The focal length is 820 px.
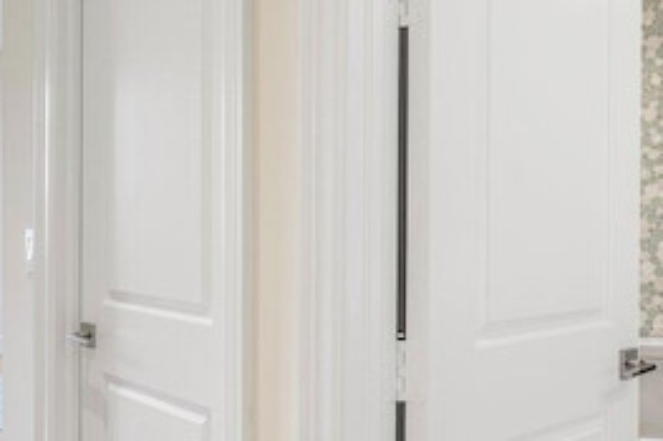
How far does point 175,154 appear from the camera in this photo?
1.67 metres

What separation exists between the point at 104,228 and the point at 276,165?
0.70 meters

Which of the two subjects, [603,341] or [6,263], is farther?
[6,263]

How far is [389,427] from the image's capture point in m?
1.32

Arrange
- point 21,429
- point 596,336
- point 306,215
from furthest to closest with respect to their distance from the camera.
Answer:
1. point 21,429
2. point 596,336
3. point 306,215

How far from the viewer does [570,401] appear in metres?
1.62

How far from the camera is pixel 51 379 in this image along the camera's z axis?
201cm

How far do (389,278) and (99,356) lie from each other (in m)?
0.94

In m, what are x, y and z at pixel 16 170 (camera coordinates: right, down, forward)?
(-0.91, -0.14, 2.27)

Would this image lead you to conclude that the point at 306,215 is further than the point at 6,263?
No

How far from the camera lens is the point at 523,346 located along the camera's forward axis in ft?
4.91

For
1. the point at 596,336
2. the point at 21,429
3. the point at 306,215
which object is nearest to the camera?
the point at 306,215

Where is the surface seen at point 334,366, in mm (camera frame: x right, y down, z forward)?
(0, 224, 1271)

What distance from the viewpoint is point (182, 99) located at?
64.6 inches

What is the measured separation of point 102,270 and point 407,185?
0.92m

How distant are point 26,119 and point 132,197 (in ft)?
1.98

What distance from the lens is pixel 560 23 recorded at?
62.7 inches

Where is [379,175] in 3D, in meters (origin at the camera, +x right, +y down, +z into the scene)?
(0.07, -0.07, 1.30)

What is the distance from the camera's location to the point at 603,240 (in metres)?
1.71

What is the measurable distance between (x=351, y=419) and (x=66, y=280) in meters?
1.03

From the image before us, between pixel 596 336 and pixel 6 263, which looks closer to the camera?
pixel 596 336

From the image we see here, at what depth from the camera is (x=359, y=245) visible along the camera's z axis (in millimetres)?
1280

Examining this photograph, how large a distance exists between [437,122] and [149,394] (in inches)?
35.2
